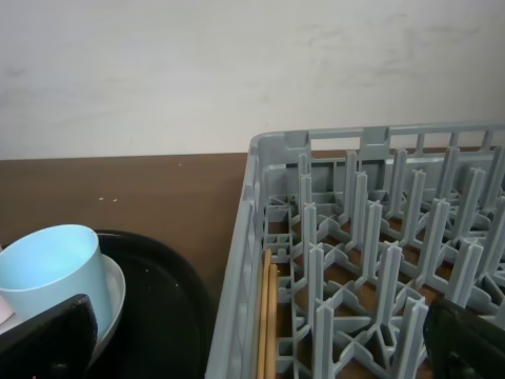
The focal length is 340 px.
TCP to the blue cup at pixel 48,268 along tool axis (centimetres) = 15.8
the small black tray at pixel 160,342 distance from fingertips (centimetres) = 22.9
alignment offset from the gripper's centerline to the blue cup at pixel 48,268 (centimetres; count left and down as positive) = +17.4, +10.8
